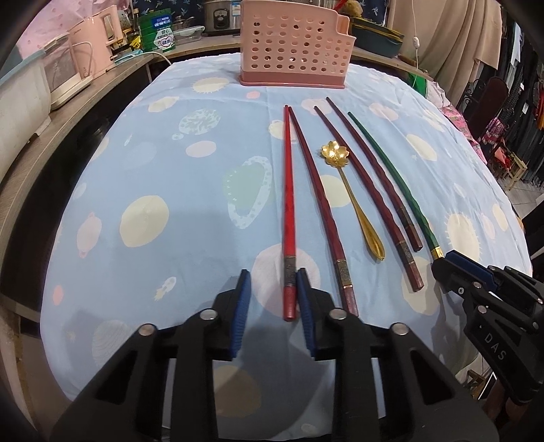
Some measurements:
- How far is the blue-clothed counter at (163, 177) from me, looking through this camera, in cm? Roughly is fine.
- 17 cm
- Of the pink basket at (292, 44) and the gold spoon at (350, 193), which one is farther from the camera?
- the pink basket
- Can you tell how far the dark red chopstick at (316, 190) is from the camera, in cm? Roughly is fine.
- 16 cm
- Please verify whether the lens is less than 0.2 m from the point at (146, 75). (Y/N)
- N
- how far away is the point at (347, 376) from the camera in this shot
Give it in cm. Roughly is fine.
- 5 cm
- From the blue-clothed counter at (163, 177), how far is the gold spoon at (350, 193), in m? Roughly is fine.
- 0.16 m
